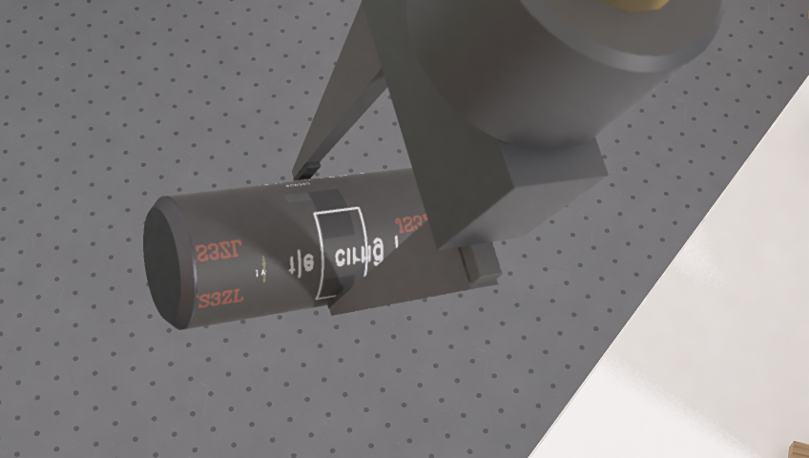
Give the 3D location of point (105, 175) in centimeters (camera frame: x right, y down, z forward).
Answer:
(-42.4, -7.6, 174.7)

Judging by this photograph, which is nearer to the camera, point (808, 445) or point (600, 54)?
point (600, 54)

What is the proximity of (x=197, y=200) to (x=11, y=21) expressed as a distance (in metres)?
1.535

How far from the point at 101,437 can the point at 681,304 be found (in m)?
0.901

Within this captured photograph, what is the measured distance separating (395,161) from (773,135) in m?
0.855

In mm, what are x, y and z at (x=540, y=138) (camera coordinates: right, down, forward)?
(38, -25, 347)

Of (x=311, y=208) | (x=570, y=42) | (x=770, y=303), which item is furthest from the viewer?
(x=770, y=303)

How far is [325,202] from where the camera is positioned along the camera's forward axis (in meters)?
0.493

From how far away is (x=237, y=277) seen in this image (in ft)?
1.541

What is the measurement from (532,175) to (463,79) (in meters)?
0.037

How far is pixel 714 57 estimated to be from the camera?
73.70 inches

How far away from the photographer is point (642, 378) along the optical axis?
0.859 m

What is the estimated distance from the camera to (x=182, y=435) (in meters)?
1.550

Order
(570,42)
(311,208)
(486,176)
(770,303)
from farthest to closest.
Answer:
(770,303) > (311,208) > (486,176) > (570,42)

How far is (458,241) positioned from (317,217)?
111mm

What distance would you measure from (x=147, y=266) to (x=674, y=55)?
258 mm

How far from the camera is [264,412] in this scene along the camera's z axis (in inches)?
61.69

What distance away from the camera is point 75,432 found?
5.083 ft

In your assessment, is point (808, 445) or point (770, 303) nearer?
point (808, 445)

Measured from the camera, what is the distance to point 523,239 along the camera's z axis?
67.07 inches

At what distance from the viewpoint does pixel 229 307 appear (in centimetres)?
47.6

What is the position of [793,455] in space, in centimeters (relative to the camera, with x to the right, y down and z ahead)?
(25.8, 15.1, 81.9)
